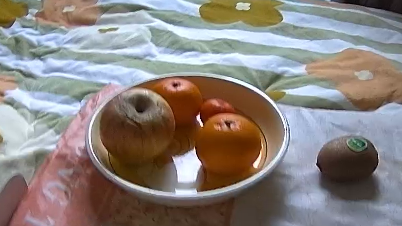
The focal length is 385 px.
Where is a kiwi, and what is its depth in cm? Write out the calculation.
Position in the image: (347, 157)
Edges: (347, 135), (347, 181)
Span in pixels = 181 - 135 = 46 px
Physical span ≈ 4.5 cm
Distance from the camera = focal length * physical span / span in pixels = 385 * 4.5 / 46 = 37.7 cm
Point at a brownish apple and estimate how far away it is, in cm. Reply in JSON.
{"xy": [137, 124], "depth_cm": 32.3}
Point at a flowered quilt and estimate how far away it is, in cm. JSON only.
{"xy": [190, 37], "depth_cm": 102.5}
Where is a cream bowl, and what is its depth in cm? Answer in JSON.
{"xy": [278, 119], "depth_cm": 39.1}
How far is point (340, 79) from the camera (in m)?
0.90
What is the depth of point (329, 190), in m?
0.36
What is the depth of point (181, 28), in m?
1.05
